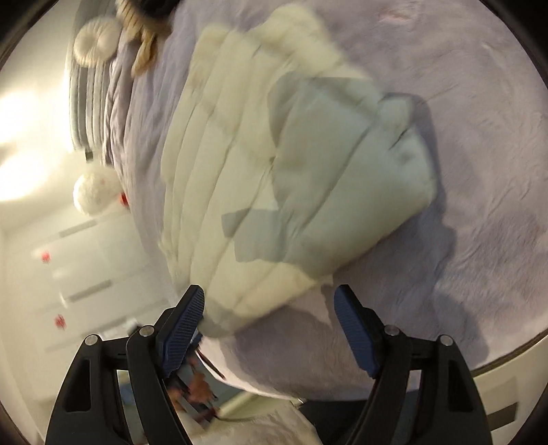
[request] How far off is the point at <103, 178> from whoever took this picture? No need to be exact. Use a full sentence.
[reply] The estimated depth of the point at <103, 178> from the camera is 53 inches.
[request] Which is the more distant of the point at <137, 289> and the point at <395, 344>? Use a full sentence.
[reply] Ranking the point at <137, 289> and the point at <395, 344> by depth, the farther comes out as the point at <137, 289>.
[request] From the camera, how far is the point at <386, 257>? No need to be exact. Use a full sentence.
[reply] From where the picture was taken, the point at <386, 257> is about 5 inches away.
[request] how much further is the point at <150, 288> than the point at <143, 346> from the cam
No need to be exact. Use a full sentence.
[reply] The depth of the point at <150, 288> exceeds that of the point at <143, 346> by 64 inches.
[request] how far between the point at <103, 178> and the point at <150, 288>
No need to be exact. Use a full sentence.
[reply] The distance from the point at <103, 178> to the point at <150, 288> is 42 inches.
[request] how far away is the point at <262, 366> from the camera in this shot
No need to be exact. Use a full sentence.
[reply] The z-distance from the camera to the point at <262, 366> is 11 inches.
